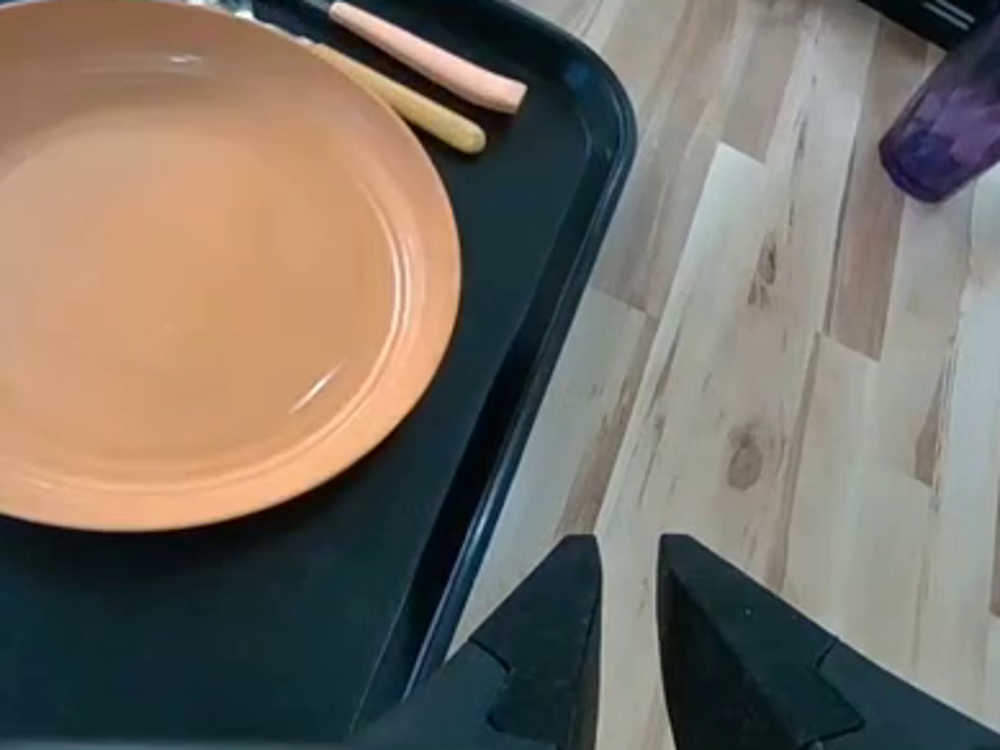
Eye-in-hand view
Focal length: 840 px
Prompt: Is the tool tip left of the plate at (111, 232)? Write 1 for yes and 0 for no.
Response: 0

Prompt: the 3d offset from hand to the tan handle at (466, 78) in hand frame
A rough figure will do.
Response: left by 62 millimeters, then up by 81 millimeters, then forward by 386 millimeters

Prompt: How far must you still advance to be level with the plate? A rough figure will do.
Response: 269 millimeters

